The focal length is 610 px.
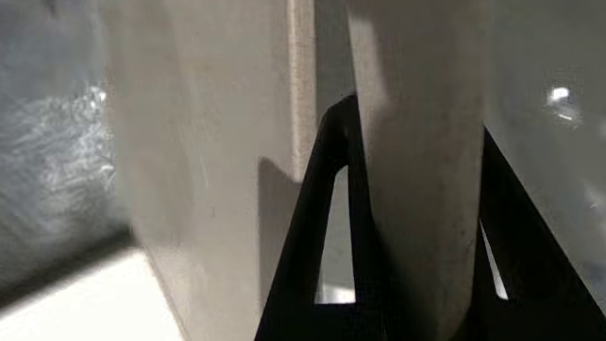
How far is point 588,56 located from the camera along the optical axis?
348mm

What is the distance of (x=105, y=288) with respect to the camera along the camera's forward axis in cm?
39.1

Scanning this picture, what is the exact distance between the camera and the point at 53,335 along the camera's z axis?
39.6 centimetres

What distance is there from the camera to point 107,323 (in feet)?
1.288
